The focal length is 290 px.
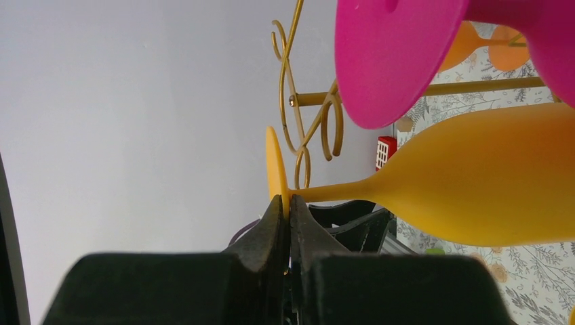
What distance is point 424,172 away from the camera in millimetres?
145

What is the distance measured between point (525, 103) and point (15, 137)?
3.209 feet

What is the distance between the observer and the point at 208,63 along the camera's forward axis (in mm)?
705

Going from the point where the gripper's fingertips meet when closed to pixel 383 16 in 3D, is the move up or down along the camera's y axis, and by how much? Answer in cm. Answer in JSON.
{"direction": "up", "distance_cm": 6.3}

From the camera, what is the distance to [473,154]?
0.457 ft

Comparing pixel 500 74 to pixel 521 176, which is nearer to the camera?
pixel 521 176

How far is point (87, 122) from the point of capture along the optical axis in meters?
0.679

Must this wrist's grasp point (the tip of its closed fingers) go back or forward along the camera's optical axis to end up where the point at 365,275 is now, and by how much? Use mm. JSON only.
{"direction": "back", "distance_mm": 117}

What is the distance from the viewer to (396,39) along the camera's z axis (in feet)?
0.262

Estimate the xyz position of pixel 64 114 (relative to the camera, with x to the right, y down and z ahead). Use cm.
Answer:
(-52.2, -12.0, 66.9)

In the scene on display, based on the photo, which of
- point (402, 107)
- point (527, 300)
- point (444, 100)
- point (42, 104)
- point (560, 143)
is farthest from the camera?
point (42, 104)

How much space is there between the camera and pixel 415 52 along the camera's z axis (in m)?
0.070

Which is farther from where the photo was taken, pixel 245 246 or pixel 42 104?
pixel 42 104

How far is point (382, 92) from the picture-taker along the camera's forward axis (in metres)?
0.085

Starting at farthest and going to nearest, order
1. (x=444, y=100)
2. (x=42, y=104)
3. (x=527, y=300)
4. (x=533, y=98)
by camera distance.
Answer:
(x=42, y=104) > (x=444, y=100) > (x=527, y=300) > (x=533, y=98)

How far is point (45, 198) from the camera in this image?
2.261 feet

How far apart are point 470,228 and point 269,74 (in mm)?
661

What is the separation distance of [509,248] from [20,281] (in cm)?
102.9

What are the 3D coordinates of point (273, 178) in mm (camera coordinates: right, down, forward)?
(-9, 7, 163)

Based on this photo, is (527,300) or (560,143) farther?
(527,300)

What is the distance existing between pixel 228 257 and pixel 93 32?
82.0cm

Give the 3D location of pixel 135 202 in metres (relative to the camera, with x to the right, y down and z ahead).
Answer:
(-0.384, 0.092, 0.725)

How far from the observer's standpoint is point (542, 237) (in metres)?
0.143

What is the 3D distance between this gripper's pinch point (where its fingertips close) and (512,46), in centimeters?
38.6

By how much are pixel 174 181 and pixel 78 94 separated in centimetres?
29.1

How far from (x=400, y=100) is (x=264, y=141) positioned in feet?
2.264

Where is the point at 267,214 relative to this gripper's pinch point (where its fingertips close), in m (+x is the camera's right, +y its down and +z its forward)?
(-0.008, 0.001, -0.034)
